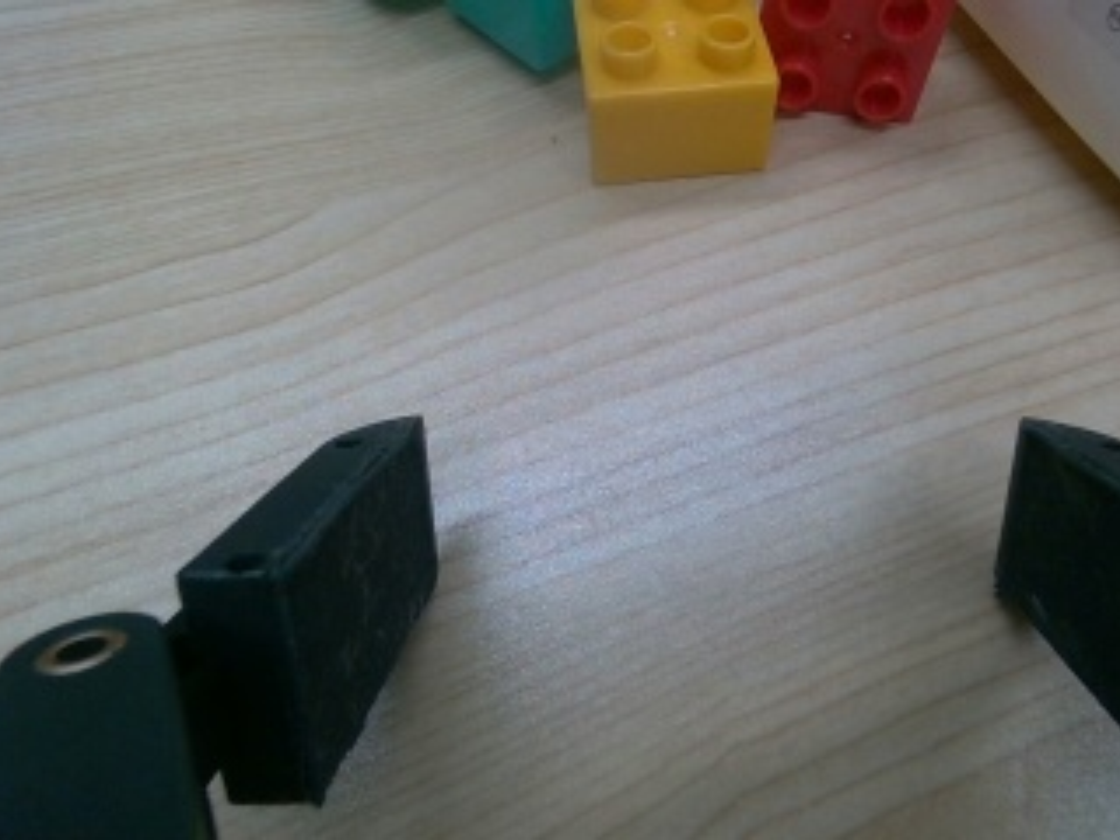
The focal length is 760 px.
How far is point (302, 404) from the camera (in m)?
0.12
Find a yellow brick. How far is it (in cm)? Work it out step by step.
Pixel: (677, 61)
Edge pixels: (586, 93), (774, 75)
Span in pixels = sqrt((774 - 586)^2 + (93 - 75)^2) = 189 px
True span ≈ 3.1 cm
Depth = focal length * true span / span in pixels = 760 * 3.1 / 189 = 12.5 cm
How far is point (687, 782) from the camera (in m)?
0.09
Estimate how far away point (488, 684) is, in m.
0.10
